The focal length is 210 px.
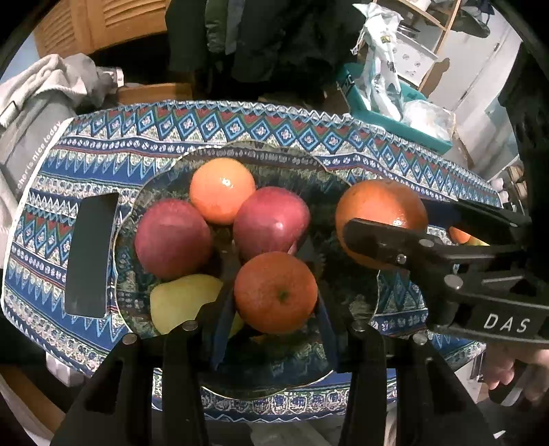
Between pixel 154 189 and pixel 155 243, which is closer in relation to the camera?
pixel 155 243

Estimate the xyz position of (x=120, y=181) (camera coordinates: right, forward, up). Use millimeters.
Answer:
(-204, 223, 67)

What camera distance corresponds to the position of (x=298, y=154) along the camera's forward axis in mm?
214

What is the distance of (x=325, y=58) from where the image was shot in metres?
0.39

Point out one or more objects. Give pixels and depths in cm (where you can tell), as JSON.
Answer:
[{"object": "bowl", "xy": [329, 178], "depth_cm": 21.0}, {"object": "orange", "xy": [222, 190], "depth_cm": 18.4}, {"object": "black slab", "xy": [91, 255]}, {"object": "pear", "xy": [181, 301], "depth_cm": 13.4}]

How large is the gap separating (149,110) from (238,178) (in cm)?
22.3

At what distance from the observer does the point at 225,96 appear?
628mm

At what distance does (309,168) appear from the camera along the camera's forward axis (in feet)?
0.71

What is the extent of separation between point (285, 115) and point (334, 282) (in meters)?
0.24

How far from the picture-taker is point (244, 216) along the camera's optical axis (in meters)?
0.17

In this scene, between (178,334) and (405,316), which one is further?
(405,316)

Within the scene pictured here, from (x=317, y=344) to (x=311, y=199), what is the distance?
0.509ft

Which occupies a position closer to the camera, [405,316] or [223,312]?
[223,312]

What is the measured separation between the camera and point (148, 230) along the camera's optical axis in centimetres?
14.1

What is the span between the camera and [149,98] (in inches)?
21.58

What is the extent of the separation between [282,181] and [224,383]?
0.681 ft

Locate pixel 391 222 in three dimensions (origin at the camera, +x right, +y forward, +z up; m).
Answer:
(0.063, 0.100, 0.005)

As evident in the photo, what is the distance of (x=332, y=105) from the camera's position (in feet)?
1.64
